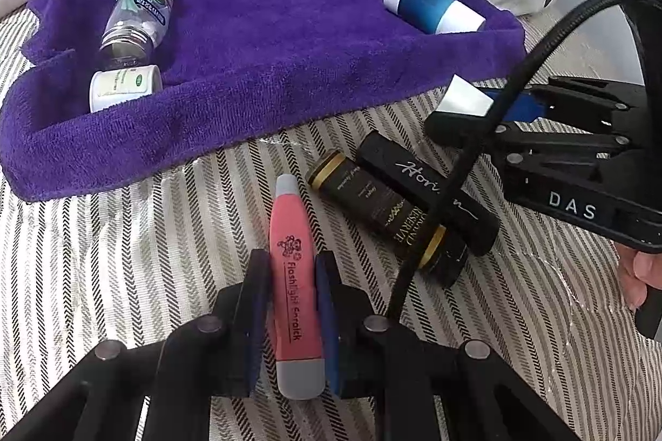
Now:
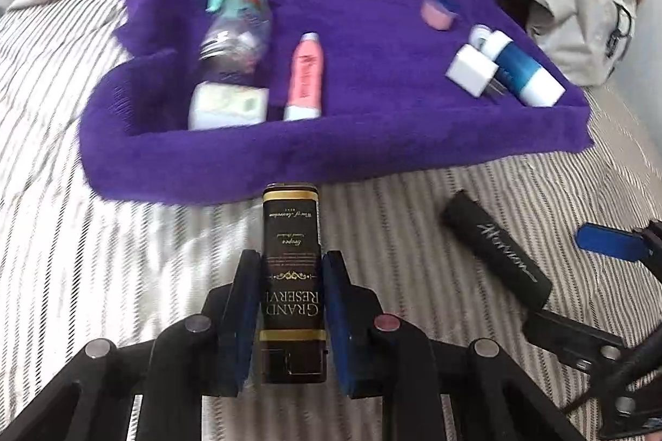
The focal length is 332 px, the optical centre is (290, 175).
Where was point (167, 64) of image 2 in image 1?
[69, 62]
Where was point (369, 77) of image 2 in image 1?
[274, 36]
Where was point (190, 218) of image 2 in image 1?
[104, 203]
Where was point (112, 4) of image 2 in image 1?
[31, 22]
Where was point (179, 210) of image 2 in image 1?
[93, 196]
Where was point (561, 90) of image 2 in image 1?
[488, 16]
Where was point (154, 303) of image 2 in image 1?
[79, 292]
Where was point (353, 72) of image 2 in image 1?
[257, 35]
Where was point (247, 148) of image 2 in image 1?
[135, 120]
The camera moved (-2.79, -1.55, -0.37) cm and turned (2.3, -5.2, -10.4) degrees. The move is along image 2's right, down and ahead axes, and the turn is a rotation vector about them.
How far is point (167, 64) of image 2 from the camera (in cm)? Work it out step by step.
In image 1: (69, 62)
Lens distortion: too large to triangulate
Depth by eye: about 15.0 cm
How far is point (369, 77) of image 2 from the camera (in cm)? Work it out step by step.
In image 1: (274, 36)
Lens distortion: too large to triangulate
Depth by eye: about 20.4 cm
